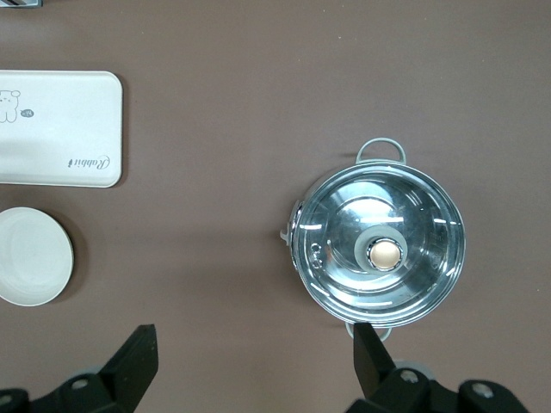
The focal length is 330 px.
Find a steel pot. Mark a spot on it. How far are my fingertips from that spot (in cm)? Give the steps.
Where the fingertips would meet: pixel (255, 329), depth ≈ 16.4 cm
Steel pot: pixel (374, 237), depth ≈ 44.0 cm
Forward = object depth - fingertip depth = 44.0 - 16.4 = 27.6 cm
Right of the fingertips ≈ 13.8 cm
Down from the fingertips ≈ -2.1 cm
Straight-line distance = √(forward² + right² + down²) = √(27.6² + 13.8² + (-2.1)²) = 30.9 cm
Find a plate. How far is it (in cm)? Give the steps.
Location: (37, 260)
Opposite edges: (37, 210), (37, 305)
Span in the image = 305 - 210 = 95 px
Real span ≈ 19.2 cm
Depth = focal length × real span / span in the image = 330 × 19.2 / 95 = 66.7 cm
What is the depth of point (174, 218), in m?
0.641
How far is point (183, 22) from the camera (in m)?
0.612
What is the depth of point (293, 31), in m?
0.593
